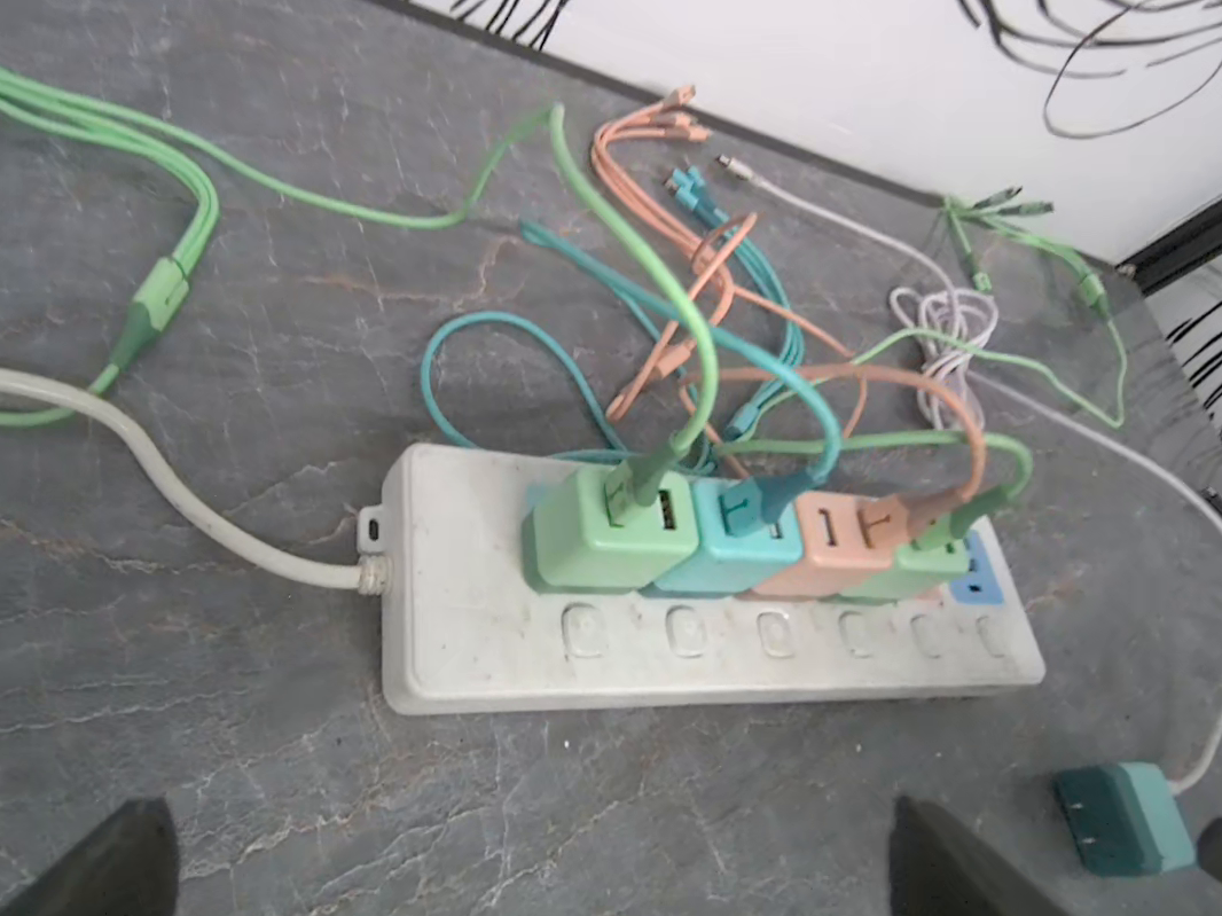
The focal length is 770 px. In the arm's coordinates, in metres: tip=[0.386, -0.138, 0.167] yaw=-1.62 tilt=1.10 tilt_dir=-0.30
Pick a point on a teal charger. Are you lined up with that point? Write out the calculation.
Teal charger: pixel (728, 562)
Spot straight below the gripper: (278, 891)
Offset right in the image ≈ 0.110 m
Offset up in the image ≈ 0.081 m
Image right, in the arm's axes = (cos(yaw), sin(yaw)) = (cos(-1.62), sin(-1.62)) = (-0.049, -0.999)
Image up, in the arm's axes = (-sin(yaw), cos(yaw)) = (0.999, -0.049)
Move = offset right × image right + offset up × image up = 0.110 × (-0.049, -0.999) + 0.081 × (0.999, -0.049) = (0.076, -0.114) m
Goal = tip + move = (0.386, -0.138) + (0.076, -0.114) = (0.462, -0.252) m
Distance to move = √(0.076² + (-0.114)²) = 0.137 m
Lined up (within 0.02 m)? 0.137 ≥ 0.02, so no
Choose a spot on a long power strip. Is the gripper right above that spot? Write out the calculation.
Long power strip: pixel (491, 643)
Spot straight below the gripper: (278, 891)
Offset right in the image ≈ 0.048 m
Offset up in the image ≈ 0.060 m
Image right, in the arm's axes = (cos(yaw), sin(yaw)) = (cos(-1.62), sin(-1.62)) = (-0.049, -0.999)
Image up, in the arm's axes = (-sin(yaw), cos(yaw)) = (0.999, -0.049)
Move = offset right × image right + offset up × image up = 0.048 × (-0.049, -0.999) + 0.060 × (0.999, -0.049) = (0.058, -0.051) m
Goal = tip + move = (0.386, -0.138) + (0.058, -0.051) = (0.444, -0.189) m
Distance to move = √(0.058² + (-0.051)²) = 0.077 m
Lined up (within 0.02 m)? 0.077 ≥ 0.02, so no
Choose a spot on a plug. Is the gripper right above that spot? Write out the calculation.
Plug: pixel (1118, 800)
Spot straight below the gripper: (278, 891)
Offset right in the image ≈ 0.352 m
Offset up in the image ≈ 0.032 m
Image right, in the arm's axes = (cos(yaw), sin(yaw)) = (cos(-1.62), sin(-1.62)) = (-0.049, -0.999)
Image up, in the arm's axes = (-sin(yaw), cos(yaw)) = (0.999, -0.049)
Move = offset right × image right + offset up × image up = 0.352 × (-0.049, -0.999) + 0.032 × (0.999, -0.049) = (0.015, -0.353) m
Goal = tip + move = (0.386, -0.138) + (0.015, -0.353) = (0.401, -0.491) m
Distance to move = √(0.015² + (-0.353)²) = 0.353 m
Lined up (within 0.02 m)? 0.353 ≥ 0.02, so no
